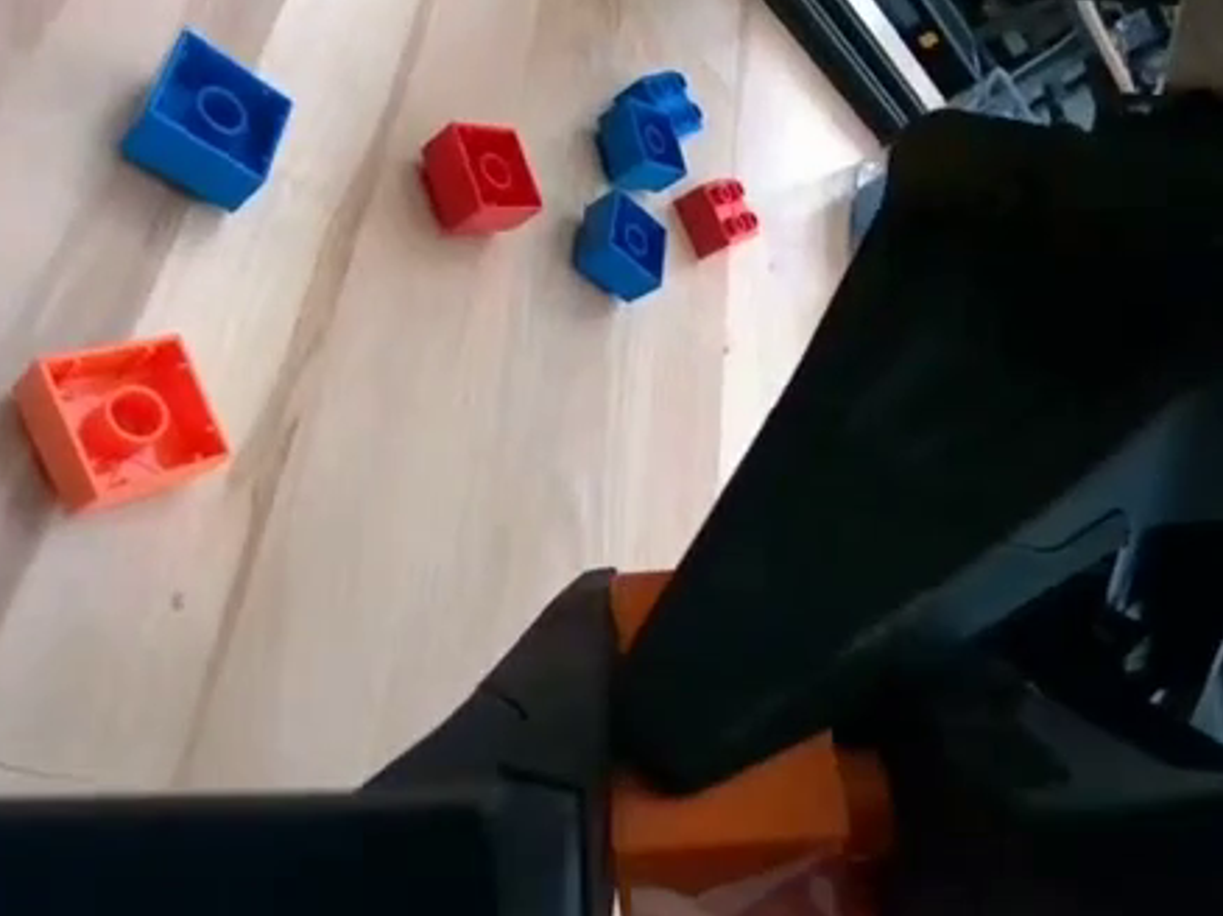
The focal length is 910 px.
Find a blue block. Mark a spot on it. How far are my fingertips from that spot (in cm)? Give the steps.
Where the fingertips would meet: at (724, 600), depth ≈ 10.9 cm
Blue block: at (205, 132), depth ≈ 23.7 cm
Ahead = object depth - fingertip depth = 23.7 - 10.9 = 12.8 cm
Right of the fingertips ≈ -12.4 cm
Down from the fingertips ≈ -10.1 cm
Distance = √(ahead² + right² + down²) = √(12.8² + (-12.4)² + (-10.1)²) = 20.5 cm
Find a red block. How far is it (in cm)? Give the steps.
Position in the image: (473, 157)
Edges: (460, 123), (495, 229)
Size in the image = √((495 - 460)² + (229 - 123)²) = 112 px
Actual size ≈ 3.7 cm
Depth = focal length · actual size / size in the image = 910 · 3.7 / 112 = 30.1 cm
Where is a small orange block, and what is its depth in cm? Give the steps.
Position in the image: (118, 423)
Edges: (87, 349), (151, 492)
Size in the image = √((151 - 87)² + (492 - 349)²) = 157 px
Actual size ≈ 3.4 cm
Depth = focal length · actual size / size in the image = 910 · 3.4 / 157 = 19.7 cm
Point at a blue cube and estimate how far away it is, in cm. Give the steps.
Position in the image: (640, 143)
Edges: (628, 102), (650, 189)
Size in the image = √((650 - 628)² + (189 - 102)²) = 90 px
Actual size ≈ 3.8 cm
Depth = focal length · actual size / size in the image = 910 · 3.8 / 90 = 38.4 cm
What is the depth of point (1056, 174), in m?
0.096
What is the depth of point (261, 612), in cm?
23.2
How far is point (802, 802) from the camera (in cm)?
7.8
